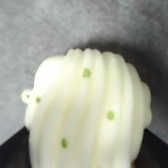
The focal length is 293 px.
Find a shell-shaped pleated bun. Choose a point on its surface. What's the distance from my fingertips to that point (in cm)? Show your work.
Where the fingertips would meet: at (84, 132), depth ≈ 12.3 cm
Shell-shaped pleated bun: at (86, 127), depth ≈ 9.4 cm
Forward = object depth - fingertip depth = 9.4 - 12.3 = -2.9 cm
Right of the fingertips ≈ 0.1 cm
Down from the fingertips ≈ -0.9 cm
Distance = √(forward² + right² + down²) = √((-2.9)² + 0.1² + (-0.9)²) = 3.0 cm
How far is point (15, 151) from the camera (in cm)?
9.6
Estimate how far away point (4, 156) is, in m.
0.092
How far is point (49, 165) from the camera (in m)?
0.095
